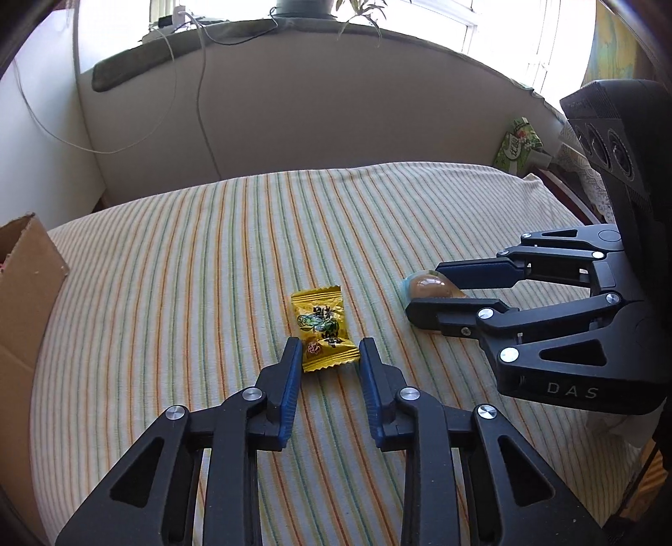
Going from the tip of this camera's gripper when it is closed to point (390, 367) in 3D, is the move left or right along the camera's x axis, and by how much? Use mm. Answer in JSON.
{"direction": "right", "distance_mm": 24}

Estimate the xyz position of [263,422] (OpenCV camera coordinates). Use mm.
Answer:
(-21, 45, 70)

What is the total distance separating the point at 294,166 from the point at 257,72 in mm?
247

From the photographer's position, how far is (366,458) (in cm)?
9.6

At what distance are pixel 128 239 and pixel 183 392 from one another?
0.138m

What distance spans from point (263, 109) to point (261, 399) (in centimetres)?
54.2

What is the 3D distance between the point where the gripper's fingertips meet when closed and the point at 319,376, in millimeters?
17

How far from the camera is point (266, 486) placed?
0.083m

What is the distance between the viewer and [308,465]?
9.2 cm

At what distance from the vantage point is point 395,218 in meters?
0.199

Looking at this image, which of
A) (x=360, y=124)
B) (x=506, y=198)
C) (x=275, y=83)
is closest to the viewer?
(x=506, y=198)

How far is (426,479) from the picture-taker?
0.142ft

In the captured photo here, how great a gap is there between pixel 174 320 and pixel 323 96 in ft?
1.727

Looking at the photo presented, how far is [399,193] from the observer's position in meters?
0.220

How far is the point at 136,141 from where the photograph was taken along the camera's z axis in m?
0.382

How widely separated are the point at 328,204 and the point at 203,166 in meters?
0.450

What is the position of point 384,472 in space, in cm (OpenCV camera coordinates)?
(2.4, 8.7, 9.1)

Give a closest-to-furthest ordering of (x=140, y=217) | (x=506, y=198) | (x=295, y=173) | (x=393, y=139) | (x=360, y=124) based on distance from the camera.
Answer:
(x=140, y=217)
(x=295, y=173)
(x=506, y=198)
(x=360, y=124)
(x=393, y=139)

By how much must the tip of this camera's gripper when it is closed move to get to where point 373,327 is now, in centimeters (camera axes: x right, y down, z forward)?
(2.3, -0.9, 0.8)

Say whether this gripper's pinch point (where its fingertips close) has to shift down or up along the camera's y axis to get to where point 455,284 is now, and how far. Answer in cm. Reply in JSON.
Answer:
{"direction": "up", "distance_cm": 3.2}

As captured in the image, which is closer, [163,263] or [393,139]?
[163,263]

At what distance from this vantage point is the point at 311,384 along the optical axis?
117 millimetres

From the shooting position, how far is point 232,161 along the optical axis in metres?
0.506

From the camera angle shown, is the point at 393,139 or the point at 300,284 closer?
the point at 300,284

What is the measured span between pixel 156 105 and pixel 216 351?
539mm

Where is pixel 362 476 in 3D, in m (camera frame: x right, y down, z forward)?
(0.014, 0.088, 0.090)

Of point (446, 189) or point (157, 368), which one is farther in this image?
point (446, 189)
